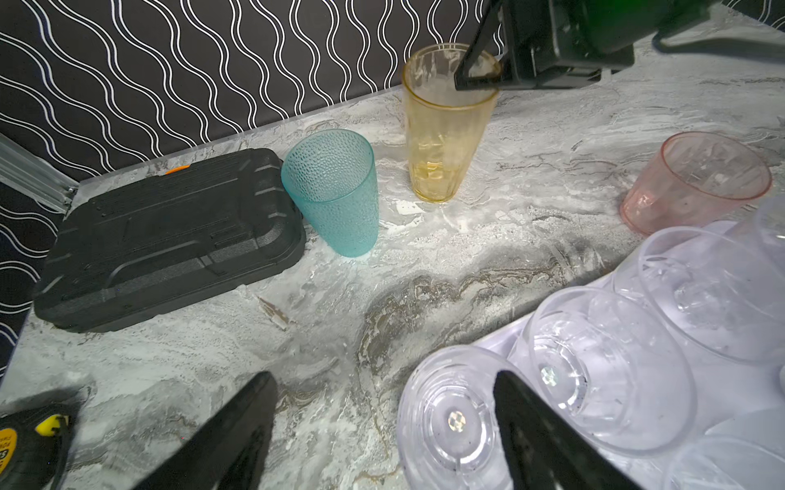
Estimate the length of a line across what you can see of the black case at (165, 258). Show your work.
Physical span: about 14.8 cm
Edges: (138, 181), (182, 306)
Span in the image = sqrt((182 - 138)^2 + (306 - 181)^2) = 133 px
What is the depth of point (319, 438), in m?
0.231
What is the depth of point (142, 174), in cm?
42.1
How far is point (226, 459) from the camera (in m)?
0.068
